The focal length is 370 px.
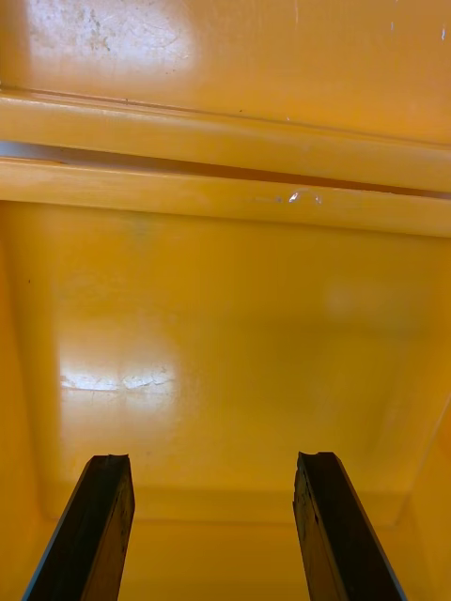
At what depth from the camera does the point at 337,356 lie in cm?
24.6

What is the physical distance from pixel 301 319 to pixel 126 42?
0.18 m

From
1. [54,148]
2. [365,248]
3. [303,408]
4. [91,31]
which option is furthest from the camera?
[303,408]

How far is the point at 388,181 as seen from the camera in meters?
0.14

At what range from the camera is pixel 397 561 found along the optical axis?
29.6 centimetres

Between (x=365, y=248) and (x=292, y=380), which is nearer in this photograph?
(x=365, y=248)

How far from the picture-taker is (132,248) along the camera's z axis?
0.695 ft

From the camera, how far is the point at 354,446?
27.8 cm

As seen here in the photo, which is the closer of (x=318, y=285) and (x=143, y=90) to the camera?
(x=143, y=90)

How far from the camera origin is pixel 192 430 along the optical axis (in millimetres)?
266

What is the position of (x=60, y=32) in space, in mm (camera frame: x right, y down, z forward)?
(-73, -121, 171)

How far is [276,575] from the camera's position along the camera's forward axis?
28.4cm

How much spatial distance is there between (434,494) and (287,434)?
0.408ft

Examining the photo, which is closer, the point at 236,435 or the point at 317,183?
the point at 317,183

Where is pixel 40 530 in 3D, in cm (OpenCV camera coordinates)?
(-13.9, 18.9, 28.8)

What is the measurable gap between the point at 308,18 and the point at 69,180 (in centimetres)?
13.6

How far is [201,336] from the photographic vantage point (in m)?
0.24

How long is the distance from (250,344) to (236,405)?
0.164 ft

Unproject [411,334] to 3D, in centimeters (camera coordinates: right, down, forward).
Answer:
(12.8, 2.9, 24.1)

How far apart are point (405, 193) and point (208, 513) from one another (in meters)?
0.28

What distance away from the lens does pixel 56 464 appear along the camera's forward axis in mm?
275

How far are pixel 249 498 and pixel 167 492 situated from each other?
0.216 ft

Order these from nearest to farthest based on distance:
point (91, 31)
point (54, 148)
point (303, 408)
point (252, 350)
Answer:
point (54, 148) → point (91, 31) → point (252, 350) → point (303, 408)
